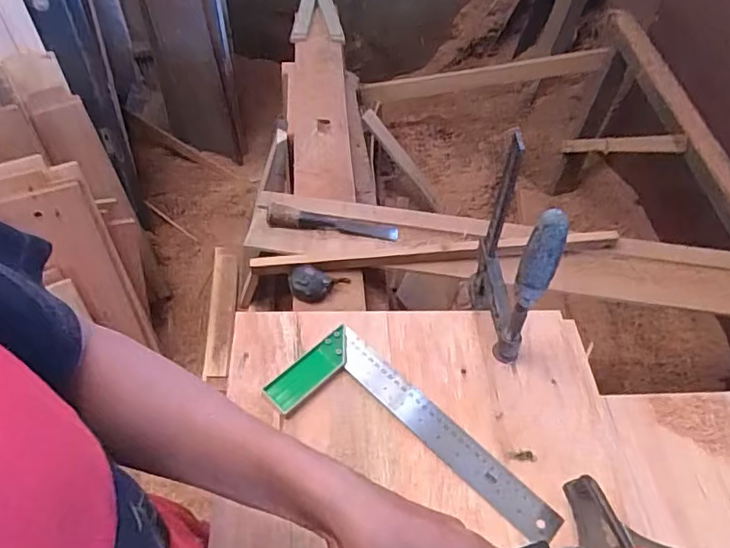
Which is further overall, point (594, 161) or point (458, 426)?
point (594, 161)

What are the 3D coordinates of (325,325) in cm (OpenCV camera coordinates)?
(-4.8, 6.1, 65.6)

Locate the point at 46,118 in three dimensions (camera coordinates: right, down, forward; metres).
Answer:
(-0.816, -0.399, 1.393)

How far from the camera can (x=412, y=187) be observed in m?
1.85

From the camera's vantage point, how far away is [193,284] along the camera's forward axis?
190.5 centimetres

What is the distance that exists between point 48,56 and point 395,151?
99.5 centimetres

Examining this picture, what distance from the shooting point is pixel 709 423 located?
27.66 inches

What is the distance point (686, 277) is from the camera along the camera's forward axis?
107.3 centimetres

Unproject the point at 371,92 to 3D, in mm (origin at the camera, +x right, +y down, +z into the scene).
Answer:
(21, -641, 1931)

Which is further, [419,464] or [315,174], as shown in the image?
[315,174]

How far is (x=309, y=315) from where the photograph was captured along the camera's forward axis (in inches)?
26.24

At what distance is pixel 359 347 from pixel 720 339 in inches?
57.57

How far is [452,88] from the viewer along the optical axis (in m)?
1.91

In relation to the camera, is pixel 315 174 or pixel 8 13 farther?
pixel 8 13

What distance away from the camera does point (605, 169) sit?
2165mm

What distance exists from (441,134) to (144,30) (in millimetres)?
1186

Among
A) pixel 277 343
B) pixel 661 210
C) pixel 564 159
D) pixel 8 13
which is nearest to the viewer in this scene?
pixel 277 343

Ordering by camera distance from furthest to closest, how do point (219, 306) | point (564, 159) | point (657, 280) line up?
point (564, 159) → point (219, 306) → point (657, 280)

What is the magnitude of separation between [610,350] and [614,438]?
125.7cm

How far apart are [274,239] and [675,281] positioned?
2.566 feet

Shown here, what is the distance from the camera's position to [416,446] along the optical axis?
57.2 cm

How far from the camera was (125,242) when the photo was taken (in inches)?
59.56

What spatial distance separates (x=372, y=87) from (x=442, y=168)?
381mm
